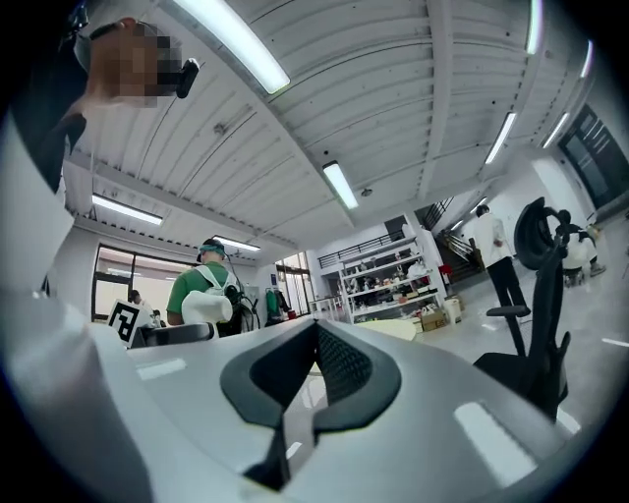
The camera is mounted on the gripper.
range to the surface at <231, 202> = 2.20 metres
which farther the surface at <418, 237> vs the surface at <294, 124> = the surface at <418, 237>
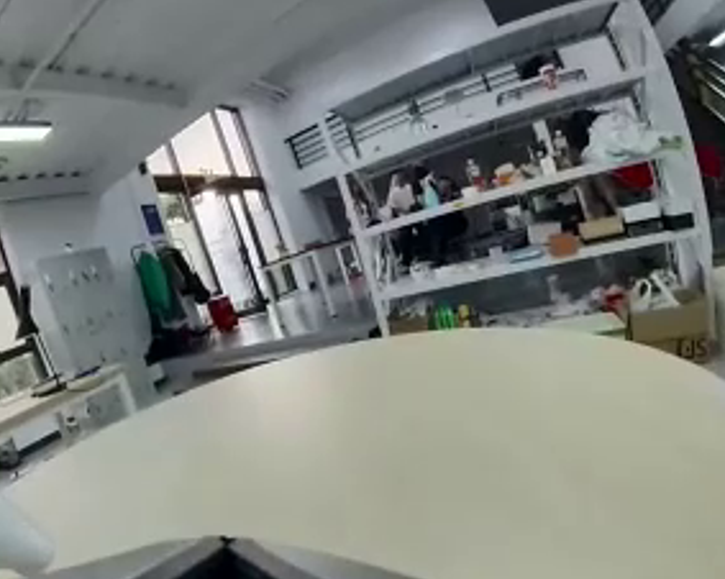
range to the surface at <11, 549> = 0.12 metres
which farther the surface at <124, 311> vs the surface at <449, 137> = the surface at <124, 311>
